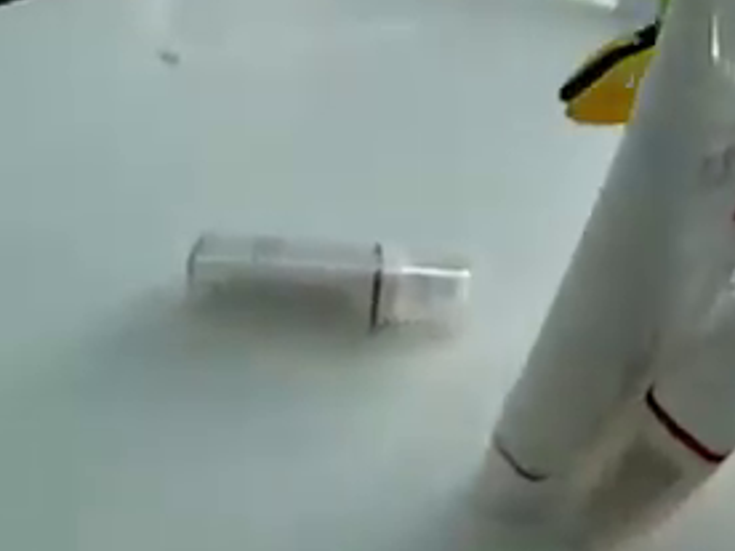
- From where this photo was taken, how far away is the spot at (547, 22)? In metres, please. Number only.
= 0.781
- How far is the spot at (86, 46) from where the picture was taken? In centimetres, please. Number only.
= 53.8
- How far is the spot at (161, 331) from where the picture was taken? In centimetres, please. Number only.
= 23.6
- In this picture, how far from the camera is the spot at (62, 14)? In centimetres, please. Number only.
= 66.8
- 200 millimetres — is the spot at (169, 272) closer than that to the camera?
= No
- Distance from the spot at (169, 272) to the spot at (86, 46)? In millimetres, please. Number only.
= 432
